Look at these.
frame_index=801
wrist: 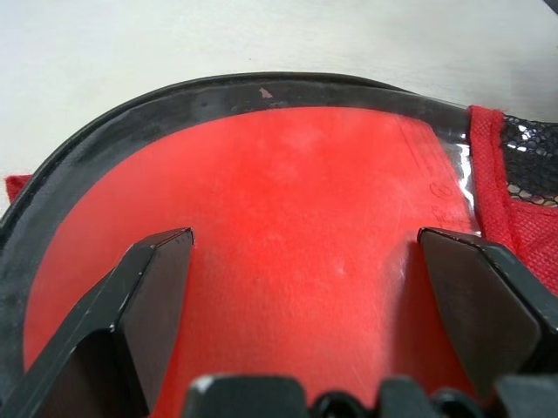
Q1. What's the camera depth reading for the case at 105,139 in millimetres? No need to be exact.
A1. 131 millimeters

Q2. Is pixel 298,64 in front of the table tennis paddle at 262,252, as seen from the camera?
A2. no

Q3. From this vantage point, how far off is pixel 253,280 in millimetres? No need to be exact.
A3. 102 millimeters

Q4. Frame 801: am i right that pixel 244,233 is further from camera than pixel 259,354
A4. yes

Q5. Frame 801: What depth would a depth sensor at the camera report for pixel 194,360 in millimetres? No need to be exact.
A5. 89 millimeters

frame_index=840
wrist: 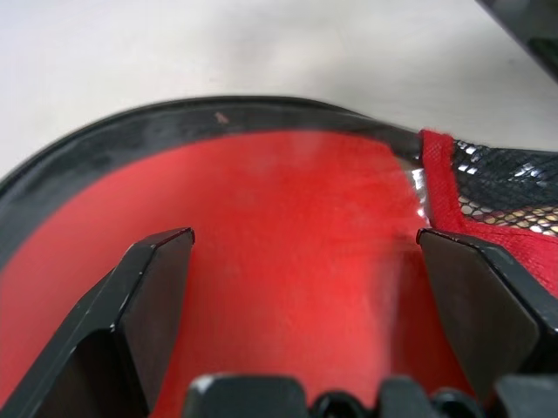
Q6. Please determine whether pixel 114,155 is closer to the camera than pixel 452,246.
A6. no

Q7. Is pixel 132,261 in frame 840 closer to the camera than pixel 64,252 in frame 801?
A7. yes

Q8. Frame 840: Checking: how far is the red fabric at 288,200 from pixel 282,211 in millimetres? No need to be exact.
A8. 6 millimeters

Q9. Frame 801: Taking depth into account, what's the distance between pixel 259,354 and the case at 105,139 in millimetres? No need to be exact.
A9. 98 millimeters

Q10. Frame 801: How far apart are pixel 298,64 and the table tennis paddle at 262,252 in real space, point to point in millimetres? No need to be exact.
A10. 132 millimeters

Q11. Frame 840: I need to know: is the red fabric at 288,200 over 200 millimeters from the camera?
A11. no

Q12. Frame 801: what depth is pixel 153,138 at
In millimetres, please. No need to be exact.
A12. 134 millimeters

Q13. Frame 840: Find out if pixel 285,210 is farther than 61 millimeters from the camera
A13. yes

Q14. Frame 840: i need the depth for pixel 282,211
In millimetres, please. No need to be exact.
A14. 121 millimeters

